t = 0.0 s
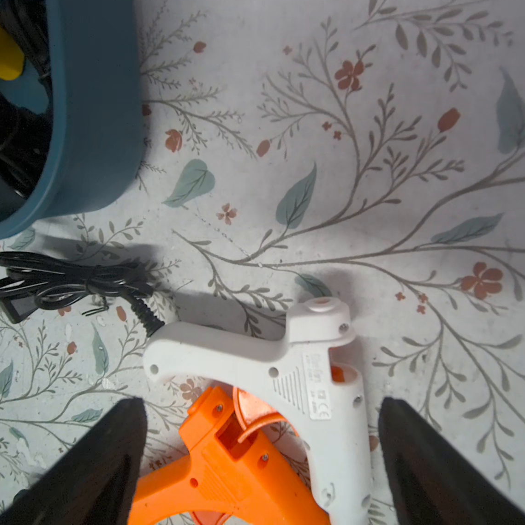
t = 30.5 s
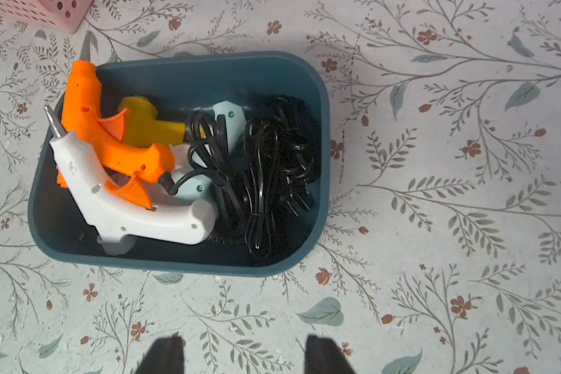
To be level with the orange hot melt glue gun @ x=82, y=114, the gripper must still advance 22.6 cm.
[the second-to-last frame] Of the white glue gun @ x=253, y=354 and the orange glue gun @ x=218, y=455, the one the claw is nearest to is the white glue gun.
